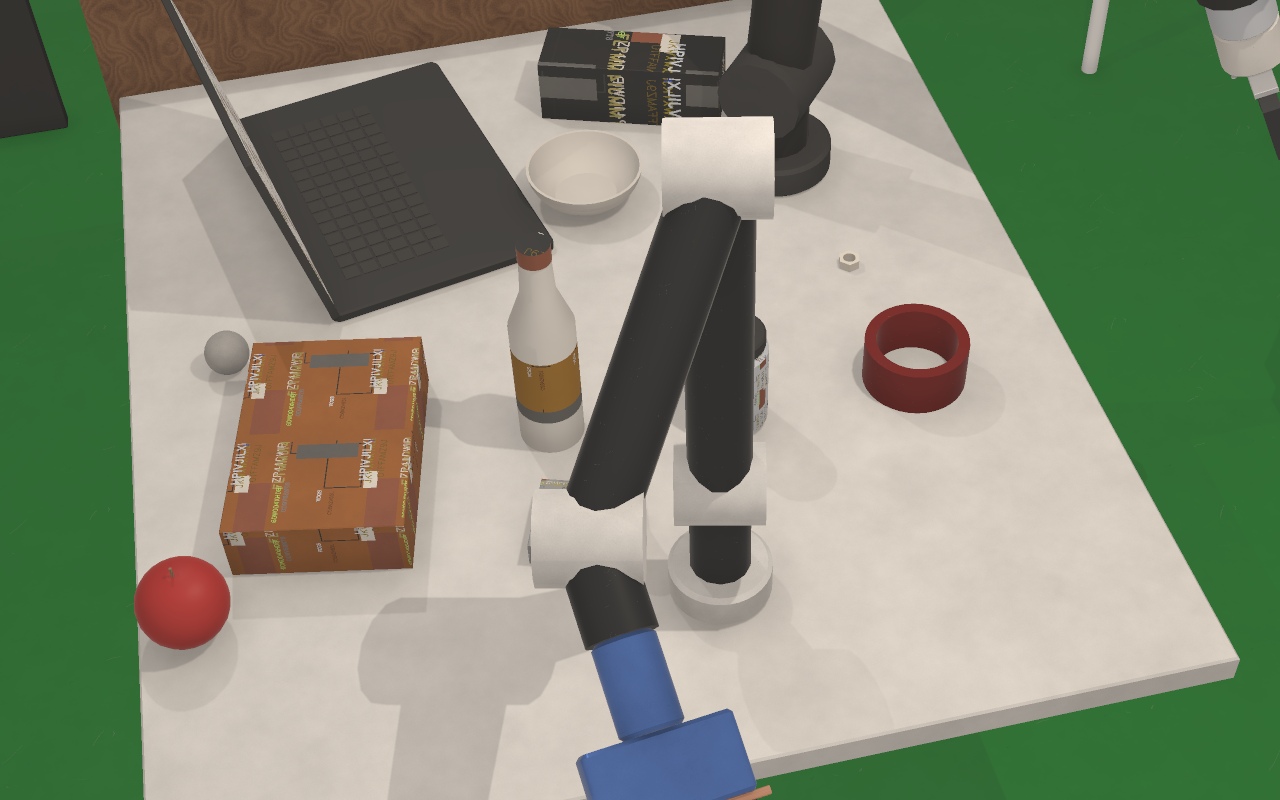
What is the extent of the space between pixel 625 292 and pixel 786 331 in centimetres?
16.9

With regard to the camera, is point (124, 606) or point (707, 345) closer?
point (707, 345)

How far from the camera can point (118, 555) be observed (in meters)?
2.611

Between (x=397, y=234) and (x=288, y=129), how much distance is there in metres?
0.226

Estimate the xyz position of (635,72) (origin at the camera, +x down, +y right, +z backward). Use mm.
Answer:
(-352, -5, -1939)

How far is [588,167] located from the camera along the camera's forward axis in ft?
6.334

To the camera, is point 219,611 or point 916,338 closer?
point 219,611

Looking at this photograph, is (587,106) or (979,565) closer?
(979,565)

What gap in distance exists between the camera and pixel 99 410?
281.1cm

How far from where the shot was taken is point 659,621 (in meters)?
1.528

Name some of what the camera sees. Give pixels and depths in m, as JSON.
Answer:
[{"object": "box", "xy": [629, 76], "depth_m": 1.944}]

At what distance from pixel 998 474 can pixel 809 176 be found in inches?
16.71

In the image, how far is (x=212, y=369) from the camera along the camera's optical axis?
1.732m

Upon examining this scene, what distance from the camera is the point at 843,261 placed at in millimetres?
1812

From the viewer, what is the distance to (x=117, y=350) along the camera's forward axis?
2901mm

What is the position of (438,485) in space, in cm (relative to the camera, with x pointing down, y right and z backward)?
(7.8, -18.3, -164.1)

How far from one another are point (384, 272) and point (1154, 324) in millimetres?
1491

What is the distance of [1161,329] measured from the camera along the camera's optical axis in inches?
112.15
